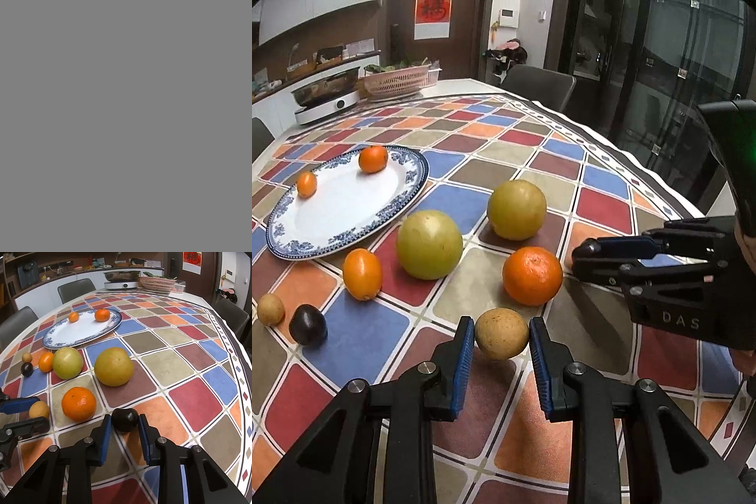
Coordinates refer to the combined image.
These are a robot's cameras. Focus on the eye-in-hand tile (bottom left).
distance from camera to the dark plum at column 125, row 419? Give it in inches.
4.3

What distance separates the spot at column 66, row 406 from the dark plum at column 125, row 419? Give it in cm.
6.3

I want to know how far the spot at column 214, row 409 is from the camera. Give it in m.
0.131

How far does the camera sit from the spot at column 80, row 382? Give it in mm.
168

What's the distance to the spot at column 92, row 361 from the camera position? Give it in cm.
19.4

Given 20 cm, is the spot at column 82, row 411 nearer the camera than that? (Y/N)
Y.

